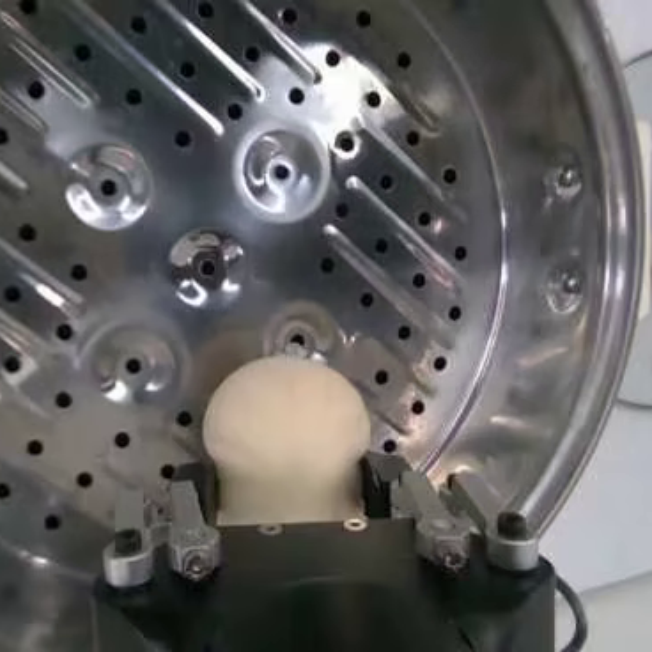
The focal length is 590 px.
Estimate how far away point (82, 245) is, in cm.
23.0
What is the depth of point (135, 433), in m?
0.24
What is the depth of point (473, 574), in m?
0.14
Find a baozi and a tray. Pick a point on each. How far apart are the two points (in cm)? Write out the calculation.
Baozi: at (284, 431), depth: about 22.6 cm
Tray: at (46, 318), depth: about 23.1 cm
Difference across the image: about 10.4 cm
Depth difference = 23.1 - 22.6 = 0.5 cm
Straight-line distance = sqrt(difference across the image^2 + depth difference^2) = sqrt(10.4^2 + 0.5^2) = 10.4 cm
